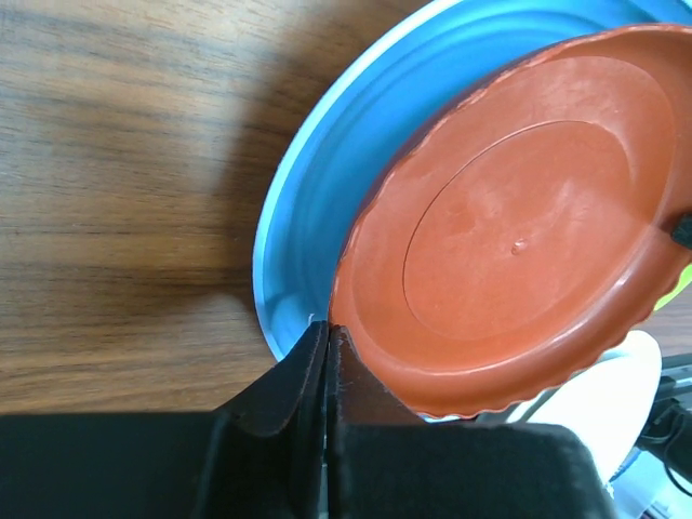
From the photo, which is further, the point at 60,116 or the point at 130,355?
the point at 130,355

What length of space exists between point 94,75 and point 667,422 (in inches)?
22.75

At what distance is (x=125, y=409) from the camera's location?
0.16 meters

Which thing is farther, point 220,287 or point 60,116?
point 220,287

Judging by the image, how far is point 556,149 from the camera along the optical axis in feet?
0.52

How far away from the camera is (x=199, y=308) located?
15.9 centimetres

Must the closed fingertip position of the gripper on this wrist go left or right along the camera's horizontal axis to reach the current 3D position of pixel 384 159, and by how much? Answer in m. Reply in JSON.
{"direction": "right", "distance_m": 0.019}

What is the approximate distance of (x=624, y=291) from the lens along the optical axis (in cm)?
21.2

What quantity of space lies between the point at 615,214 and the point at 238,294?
0.560 feet

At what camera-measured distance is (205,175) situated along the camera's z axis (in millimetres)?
139

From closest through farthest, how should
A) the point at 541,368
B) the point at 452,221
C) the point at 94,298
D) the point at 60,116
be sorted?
the point at 60,116
the point at 94,298
the point at 452,221
the point at 541,368

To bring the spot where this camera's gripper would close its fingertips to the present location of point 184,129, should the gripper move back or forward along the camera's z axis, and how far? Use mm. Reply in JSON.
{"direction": "back", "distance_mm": 18}

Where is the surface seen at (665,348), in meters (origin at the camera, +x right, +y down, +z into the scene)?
(0.321, 0.088, 0.428)

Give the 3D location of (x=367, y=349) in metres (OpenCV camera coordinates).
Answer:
(0.006, 0.036, 0.174)

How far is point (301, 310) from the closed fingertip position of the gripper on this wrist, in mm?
22

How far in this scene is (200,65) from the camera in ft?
0.41

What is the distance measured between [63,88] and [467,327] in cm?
17.4

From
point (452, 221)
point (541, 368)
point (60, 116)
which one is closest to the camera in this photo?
point (60, 116)

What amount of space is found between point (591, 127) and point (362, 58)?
9.4cm

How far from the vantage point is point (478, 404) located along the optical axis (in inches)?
8.09

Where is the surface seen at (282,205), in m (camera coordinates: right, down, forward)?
(-0.024, -0.019, 0.142)

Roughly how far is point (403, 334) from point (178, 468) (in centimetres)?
15.6

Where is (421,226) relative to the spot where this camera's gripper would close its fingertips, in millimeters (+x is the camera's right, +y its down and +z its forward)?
(33, -38, 8)

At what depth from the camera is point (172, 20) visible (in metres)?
0.12

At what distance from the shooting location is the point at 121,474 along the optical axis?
0.03m

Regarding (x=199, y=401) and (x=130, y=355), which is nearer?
(x=130, y=355)
